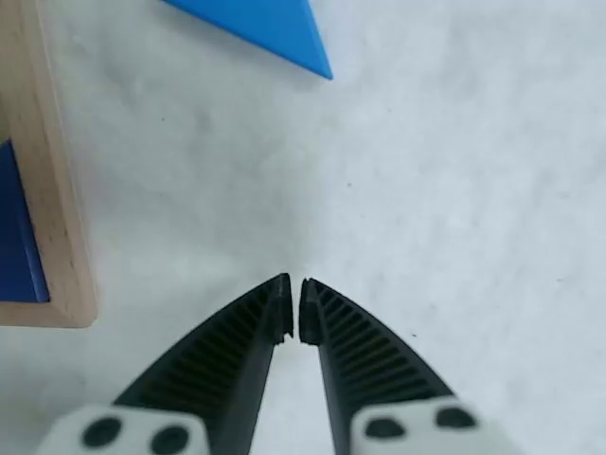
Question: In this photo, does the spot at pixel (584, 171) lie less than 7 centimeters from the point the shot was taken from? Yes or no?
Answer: no

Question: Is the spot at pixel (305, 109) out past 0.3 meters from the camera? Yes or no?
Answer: no

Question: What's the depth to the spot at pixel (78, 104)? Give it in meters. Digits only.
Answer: 0.115

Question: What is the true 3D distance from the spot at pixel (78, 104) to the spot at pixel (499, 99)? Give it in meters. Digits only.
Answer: 0.112

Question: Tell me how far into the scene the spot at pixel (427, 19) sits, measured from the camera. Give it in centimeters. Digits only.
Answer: 10.6

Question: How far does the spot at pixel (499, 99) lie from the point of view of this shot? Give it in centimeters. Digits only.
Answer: 11.3

